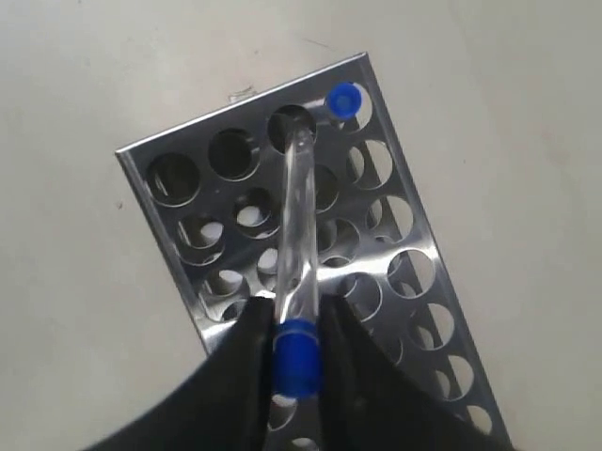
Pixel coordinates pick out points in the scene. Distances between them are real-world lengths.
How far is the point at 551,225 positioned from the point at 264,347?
285mm

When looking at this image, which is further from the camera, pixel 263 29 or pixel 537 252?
pixel 537 252

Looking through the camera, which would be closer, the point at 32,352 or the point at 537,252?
the point at 32,352

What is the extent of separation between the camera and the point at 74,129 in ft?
0.827

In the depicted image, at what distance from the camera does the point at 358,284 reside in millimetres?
204

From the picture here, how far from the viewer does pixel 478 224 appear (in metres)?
0.304

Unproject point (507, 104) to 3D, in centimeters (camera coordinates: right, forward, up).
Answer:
(13.4, 30.2, 6.6)

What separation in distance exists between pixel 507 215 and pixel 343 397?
265mm

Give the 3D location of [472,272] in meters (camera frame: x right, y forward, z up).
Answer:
(0.114, 0.306, -0.043)

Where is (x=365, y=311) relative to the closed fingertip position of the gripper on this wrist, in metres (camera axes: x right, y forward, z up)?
(0.030, 0.086, -0.015)

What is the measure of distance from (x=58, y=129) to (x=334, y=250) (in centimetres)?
16.4

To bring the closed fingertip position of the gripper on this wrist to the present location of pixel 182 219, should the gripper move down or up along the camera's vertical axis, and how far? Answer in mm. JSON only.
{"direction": "up", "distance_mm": 27}

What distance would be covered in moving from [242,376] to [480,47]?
28.0 cm

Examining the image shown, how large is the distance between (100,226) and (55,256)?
2.8cm

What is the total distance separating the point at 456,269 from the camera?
0.997ft

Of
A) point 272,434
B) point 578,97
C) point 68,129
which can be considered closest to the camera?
point 272,434

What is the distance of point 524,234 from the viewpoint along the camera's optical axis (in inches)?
12.25

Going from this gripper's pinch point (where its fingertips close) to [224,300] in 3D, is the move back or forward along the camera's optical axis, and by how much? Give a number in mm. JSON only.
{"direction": "forward", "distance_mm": 72}

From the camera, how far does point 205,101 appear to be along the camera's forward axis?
0.265m

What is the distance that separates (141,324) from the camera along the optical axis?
0.872 ft

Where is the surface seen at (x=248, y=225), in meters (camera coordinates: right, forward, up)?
(-0.021, 0.191, -0.008)

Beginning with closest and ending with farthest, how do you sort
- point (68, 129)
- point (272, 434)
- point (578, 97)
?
1. point (272, 434)
2. point (68, 129)
3. point (578, 97)

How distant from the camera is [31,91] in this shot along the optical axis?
24.7 centimetres

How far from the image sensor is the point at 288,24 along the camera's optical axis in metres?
0.271

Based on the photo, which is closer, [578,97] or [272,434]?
[272,434]

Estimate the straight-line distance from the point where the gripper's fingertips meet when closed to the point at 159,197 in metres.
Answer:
0.088
